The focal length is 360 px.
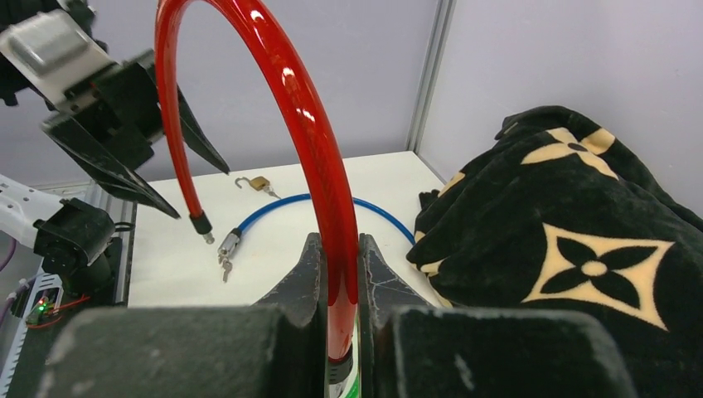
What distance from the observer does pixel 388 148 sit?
3.428 feet

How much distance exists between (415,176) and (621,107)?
1.532 ft

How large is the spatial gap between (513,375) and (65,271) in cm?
62.4

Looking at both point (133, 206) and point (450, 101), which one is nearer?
point (133, 206)

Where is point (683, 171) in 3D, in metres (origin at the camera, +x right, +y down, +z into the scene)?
(0.447, -0.039, 0.475)

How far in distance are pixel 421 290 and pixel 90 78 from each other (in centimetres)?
54.8

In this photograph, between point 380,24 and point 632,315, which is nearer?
point 632,315

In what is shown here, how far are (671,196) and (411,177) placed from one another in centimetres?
52.4

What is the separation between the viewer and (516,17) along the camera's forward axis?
0.679m

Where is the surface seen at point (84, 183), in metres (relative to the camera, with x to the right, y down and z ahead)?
(-0.585, -0.037, 0.785)

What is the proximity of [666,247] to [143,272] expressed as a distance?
73.8 centimetres

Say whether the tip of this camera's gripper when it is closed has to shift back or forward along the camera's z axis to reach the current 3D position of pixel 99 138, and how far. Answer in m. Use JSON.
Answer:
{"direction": "forward", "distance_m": 0.158}

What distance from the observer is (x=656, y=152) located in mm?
502

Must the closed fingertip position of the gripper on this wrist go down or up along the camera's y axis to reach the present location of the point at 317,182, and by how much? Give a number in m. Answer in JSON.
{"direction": "up", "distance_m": 0.022}

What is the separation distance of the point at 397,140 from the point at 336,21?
38.1 centimetres

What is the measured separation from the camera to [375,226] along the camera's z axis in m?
0.760

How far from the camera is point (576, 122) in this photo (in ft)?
1.816

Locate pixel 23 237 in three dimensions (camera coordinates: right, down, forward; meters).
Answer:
(-0.435, 0.050, 0.474)

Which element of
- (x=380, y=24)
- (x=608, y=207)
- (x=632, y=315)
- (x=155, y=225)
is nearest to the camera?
(x=632, y=315)

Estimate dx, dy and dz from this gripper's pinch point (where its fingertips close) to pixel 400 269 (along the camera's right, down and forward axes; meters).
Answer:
(0.097, 0.112, 0.522)

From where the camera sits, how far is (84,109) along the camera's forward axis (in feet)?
0.942

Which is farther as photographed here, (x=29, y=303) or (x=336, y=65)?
(x=336, y=65)

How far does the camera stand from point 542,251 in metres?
0.458

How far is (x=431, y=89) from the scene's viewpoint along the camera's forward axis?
3.089 ft

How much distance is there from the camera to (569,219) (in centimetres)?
45.5

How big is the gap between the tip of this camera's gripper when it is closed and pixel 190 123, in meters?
0.265

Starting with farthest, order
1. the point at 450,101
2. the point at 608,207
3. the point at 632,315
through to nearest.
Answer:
the point at 450,101 > the point at 608,207 > the point at 632,315
